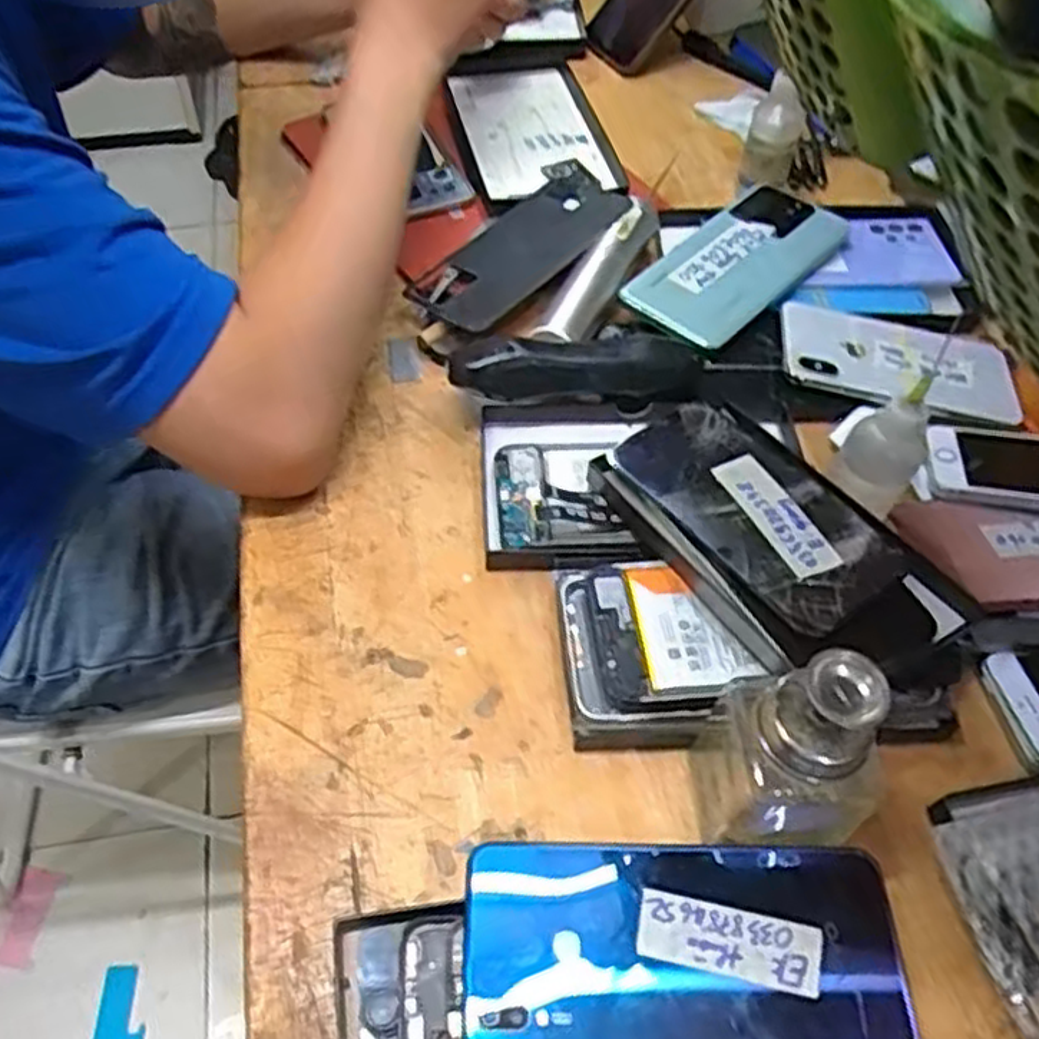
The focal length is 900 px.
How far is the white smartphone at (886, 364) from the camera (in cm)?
55.3
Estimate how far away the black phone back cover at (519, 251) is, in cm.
60.7
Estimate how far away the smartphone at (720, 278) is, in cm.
59.5
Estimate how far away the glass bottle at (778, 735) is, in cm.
34.6
